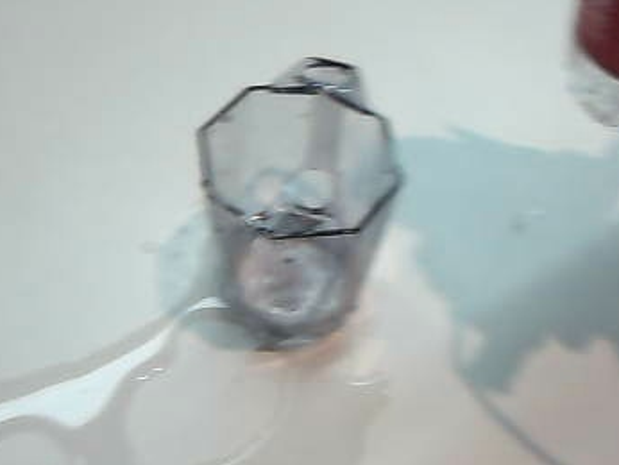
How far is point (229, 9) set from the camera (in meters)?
0.512

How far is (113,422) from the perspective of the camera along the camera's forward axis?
357mm

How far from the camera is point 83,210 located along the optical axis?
1.373 feet

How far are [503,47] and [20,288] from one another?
1.056ft

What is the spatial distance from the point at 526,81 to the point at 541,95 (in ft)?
0.044

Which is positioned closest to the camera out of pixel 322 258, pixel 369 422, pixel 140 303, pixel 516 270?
pixel 322 258

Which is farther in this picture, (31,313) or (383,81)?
(383,81)

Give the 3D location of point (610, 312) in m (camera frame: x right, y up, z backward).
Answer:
(0.152, -0.040, -0.408)

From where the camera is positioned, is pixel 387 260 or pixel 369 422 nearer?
pixel 369 422

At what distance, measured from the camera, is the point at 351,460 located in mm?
356

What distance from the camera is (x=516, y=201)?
443 millimetres

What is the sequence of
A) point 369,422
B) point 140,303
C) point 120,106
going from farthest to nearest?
point 120,106 → point 140,303 → point 369,422

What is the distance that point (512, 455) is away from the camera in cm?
36.3

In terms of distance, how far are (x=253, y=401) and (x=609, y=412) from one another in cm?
16.5

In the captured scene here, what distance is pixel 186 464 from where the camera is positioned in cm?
34.9

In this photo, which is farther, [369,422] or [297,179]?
[297,179]

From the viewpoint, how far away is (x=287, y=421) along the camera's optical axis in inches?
14.31

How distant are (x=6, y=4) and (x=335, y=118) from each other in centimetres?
26.3

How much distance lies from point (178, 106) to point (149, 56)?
44 mm

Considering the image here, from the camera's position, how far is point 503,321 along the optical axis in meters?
0.401

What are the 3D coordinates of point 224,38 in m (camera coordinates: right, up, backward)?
(-0.052, 0.119, -0.497)

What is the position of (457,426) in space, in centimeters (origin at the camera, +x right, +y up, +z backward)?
(6.7, -8.8, -36.8)

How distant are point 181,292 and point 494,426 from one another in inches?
6.30
